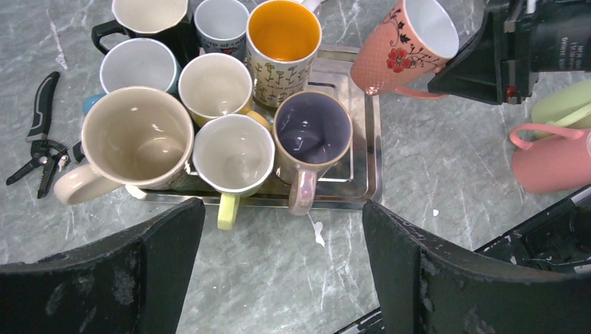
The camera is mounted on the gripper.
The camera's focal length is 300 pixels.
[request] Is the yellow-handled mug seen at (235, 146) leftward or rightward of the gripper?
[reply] left
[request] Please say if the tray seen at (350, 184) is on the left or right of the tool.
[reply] right
